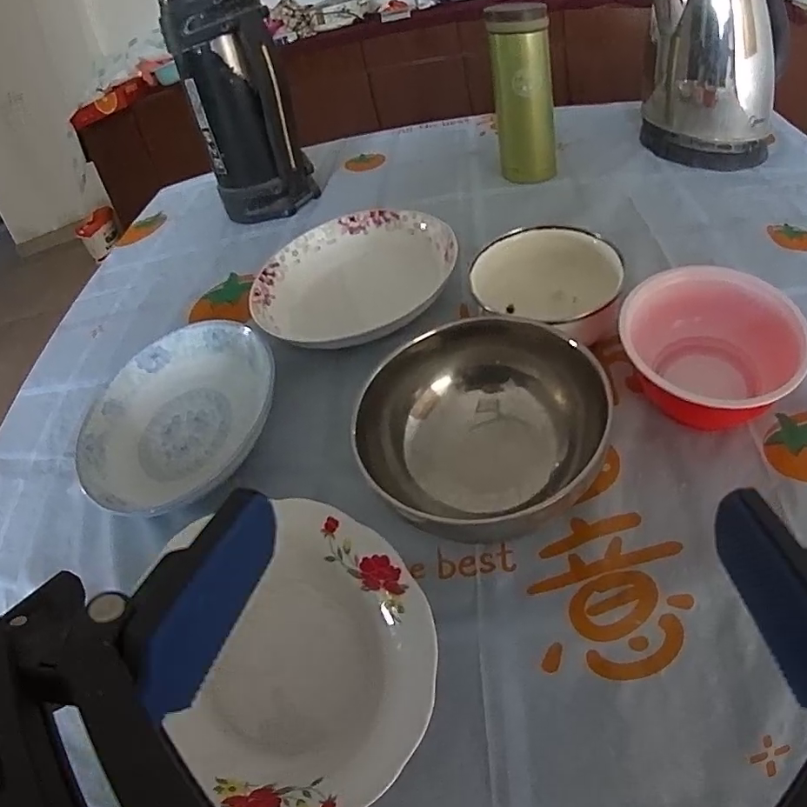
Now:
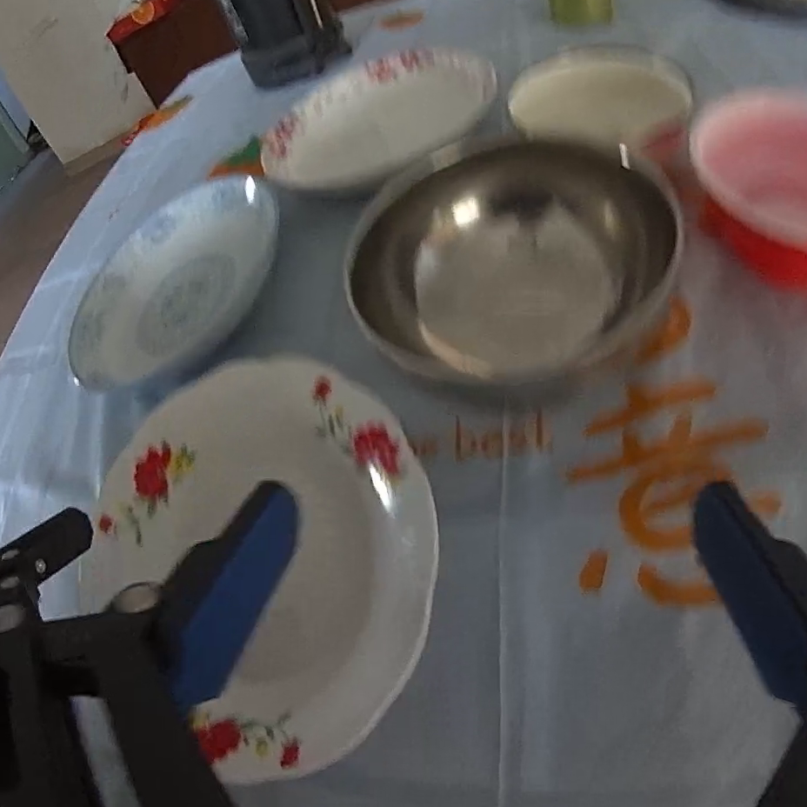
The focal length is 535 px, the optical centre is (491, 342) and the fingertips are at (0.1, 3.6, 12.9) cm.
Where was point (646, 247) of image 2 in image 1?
[585, 413]
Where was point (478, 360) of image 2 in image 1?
[455, 503]
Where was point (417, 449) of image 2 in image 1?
[408, 570]
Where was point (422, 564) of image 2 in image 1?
[425, 658]
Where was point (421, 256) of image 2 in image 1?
[408, 420]
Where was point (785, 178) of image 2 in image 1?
[698, 338]
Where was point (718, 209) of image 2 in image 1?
[642, 375]
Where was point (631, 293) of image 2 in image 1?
[574, 449]
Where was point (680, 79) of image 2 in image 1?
[613, 253]
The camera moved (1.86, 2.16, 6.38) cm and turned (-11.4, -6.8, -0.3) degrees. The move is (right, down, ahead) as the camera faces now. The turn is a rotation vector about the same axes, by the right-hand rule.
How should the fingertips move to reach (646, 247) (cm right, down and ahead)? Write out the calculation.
In image 1: (585, 413)
Lens distortion: too large to triangulate
Depth by eye ~ 19.5 cm
Right of the camera ~ 5.9 cm
Down from the camera ~ -3.6 cm
Offset = (right, down, depth) - fingertips = (5.9, -3.6, 19.5) - (0.1, 3.6, 12.9) = (5.8, -7.2, 6.6) cm
Between the fingers? no
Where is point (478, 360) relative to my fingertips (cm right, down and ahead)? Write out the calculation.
In image 1: (455, 503)
Lens distortion: small
Corrected for the turn = (455, 503) rotated by (11.4, 6.8, 0.3) degrees = (518, 392)
Parallax in x = 518 - 478 = 40 px
Pixels from centre = 518 - 491 = 27 px
Depth = (focal length * move right - pixels from centre * move ahead) / parallax = (535 * 1.86 - 27 * 6.38) / 40 = (995.1 - 172.26) / 40 = 822.84 / 40 = 20.6 cm
Right of the camera = (x - centre x) * depth / focal length = (478 - 491) * 20.6 / 535 = -0.5 cm
Down from the camera = (y - centre y) * depth / focal length = (360 - 342) * 20.6 / 535 = 0.7 cm
Offset = (right, down, depth) - fingertips = (-0.5, 0.7, 20.6) - (0.1, 3.6, 12.9) = (-0.6, -2.9, 7.7) cm
Between the fingers? no
